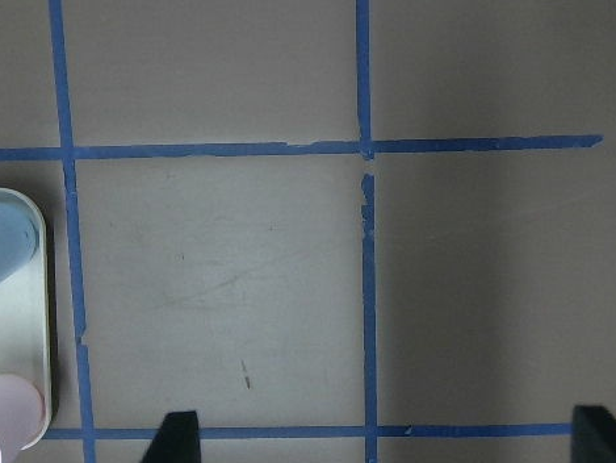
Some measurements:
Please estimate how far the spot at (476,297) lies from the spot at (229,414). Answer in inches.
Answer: 9.0 inches
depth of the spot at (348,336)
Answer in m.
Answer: 0.507 metres
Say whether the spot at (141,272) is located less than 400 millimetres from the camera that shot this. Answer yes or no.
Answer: no
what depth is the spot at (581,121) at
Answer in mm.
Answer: 464 millimetres
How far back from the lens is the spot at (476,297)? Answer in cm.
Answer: 49.4 centimetres
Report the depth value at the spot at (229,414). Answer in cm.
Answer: 52.7 centimetres
